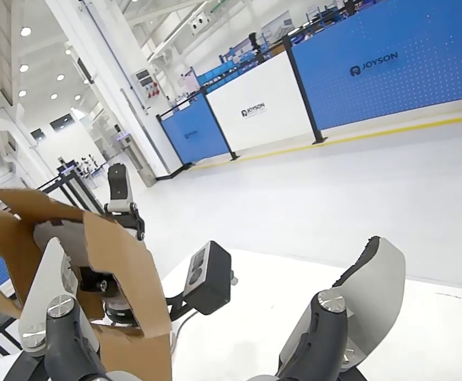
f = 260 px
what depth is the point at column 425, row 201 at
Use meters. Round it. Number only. 1.6
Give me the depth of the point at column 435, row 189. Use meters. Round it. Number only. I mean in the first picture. 1.7
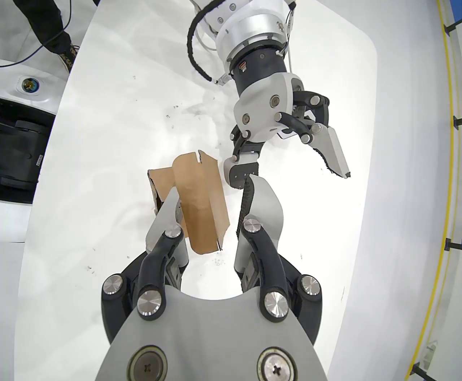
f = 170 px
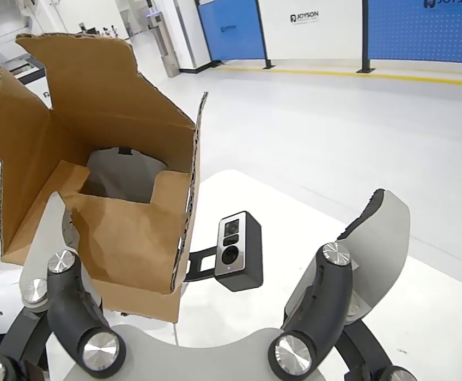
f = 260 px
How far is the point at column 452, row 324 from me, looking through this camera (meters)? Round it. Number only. 0.4
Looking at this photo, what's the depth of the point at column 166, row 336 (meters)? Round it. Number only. 0.4
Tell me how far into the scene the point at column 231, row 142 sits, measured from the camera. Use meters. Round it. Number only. 2.4
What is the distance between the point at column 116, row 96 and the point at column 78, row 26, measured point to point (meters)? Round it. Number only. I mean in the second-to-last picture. 1.0
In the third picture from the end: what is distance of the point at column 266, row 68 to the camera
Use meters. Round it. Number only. 3.2
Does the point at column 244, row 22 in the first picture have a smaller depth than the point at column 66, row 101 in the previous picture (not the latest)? Nope
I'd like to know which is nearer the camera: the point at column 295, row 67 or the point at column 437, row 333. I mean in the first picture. point at column 437, row 333
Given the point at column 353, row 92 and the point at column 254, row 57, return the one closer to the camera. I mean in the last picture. point at column 353, row 92
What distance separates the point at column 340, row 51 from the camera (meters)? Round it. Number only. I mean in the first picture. 2.7
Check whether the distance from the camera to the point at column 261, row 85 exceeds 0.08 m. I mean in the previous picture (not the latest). Yep
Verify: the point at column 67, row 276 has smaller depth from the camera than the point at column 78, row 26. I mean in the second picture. Yep
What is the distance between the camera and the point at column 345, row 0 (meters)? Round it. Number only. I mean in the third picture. 2.6
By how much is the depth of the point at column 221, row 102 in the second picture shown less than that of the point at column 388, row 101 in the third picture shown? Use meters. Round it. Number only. 1.9
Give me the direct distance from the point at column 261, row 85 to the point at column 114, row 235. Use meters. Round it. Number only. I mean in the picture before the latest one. 0.3
